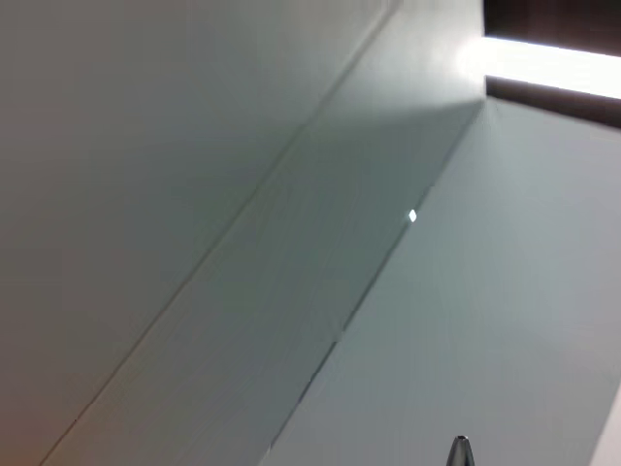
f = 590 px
Input: What distance separates point x=506, y=125 from the camera?
Output: 1178 millimeters
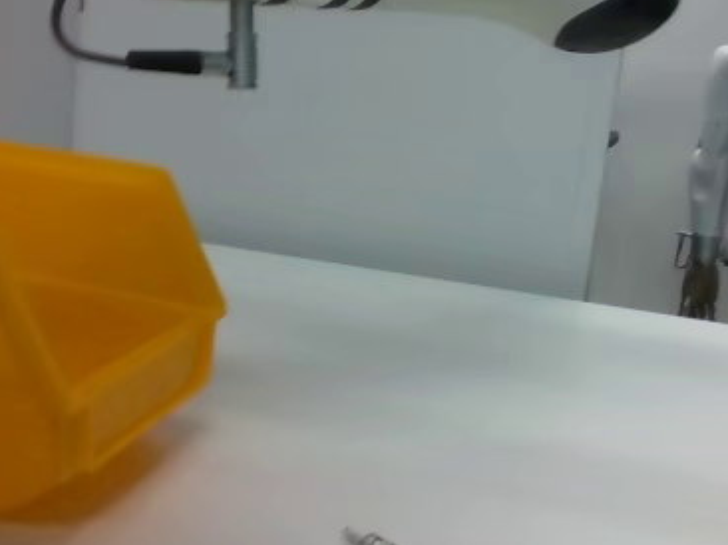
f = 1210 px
Input: What distance separates point x=104, y=253 from the camera?
Output: 558 millimeters
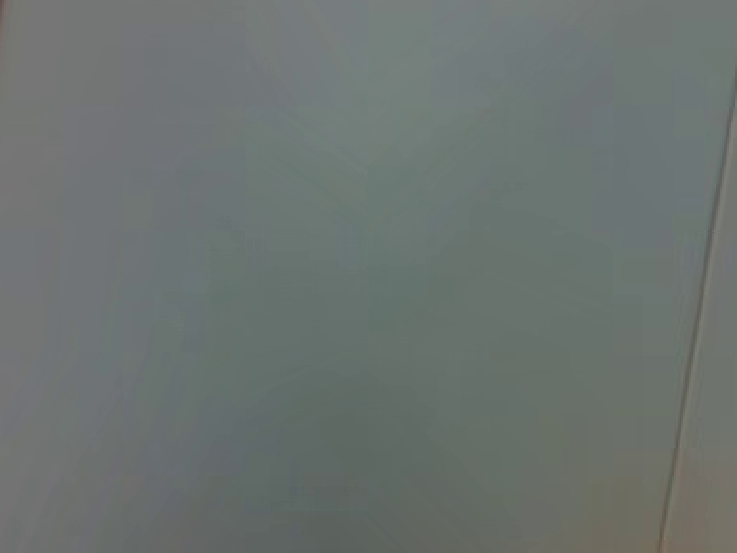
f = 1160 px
Input: What distance separates point x=567, y=368 from the camera?
Output: 570 millimeters
